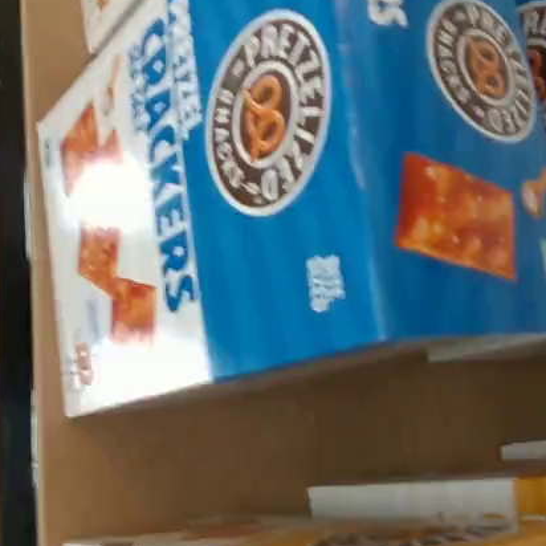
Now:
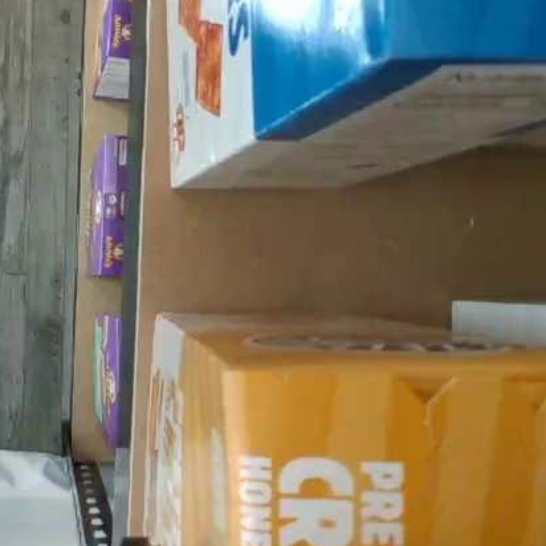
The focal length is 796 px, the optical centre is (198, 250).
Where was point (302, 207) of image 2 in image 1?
[181, 422]
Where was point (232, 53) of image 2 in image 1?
[172, 311]
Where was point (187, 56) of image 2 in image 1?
[96, 304]
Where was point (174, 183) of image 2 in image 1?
[71, 413]
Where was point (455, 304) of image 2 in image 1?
[311, 490]
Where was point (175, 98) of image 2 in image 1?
[74, 336]
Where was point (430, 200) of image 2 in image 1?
[280, 404]
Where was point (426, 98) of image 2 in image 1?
[371, 353]
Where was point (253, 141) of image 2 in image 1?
[208, 383]
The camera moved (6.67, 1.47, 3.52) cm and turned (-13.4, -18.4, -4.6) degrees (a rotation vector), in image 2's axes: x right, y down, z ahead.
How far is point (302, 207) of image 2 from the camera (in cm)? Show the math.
Match in image 1: (181, 422)
Lens distortion: small
Without the rotation = (181, 422) rotated by (13.4, 18.4, 4.6) degrees = (436, 244)
Disparity in x = 436 - 302 = 134 px
Pixels from centre = 436 - 198 = 238 px
Depth = (focal length * move right - pixels from centre * move ahead) / disparity = (796 * 6.67 - 238 * 3.52) / 134 = (5309.32 - 837.76) / 134 = 4471.56 / 134 = 33.4 cm
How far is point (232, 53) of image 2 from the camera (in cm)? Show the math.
Match in image 1: (172, 311)
Lens distortion: small
Without the rotation = (172, 311) rotated by (13.4, 18.4, 4.6) degrees = (439, 129)
Disparity in x = 439 - 232 = 207 px
Pixels from centre = 439 - 198 = 241 px
Depth = (focal length * move right - pixels from centre * move ahead) / disparity = (796 * 6.67 - 241 * 3.52) / 207 = (5309.32 - 848.32) / 207 = 4461 / 207 = 21.6 cm
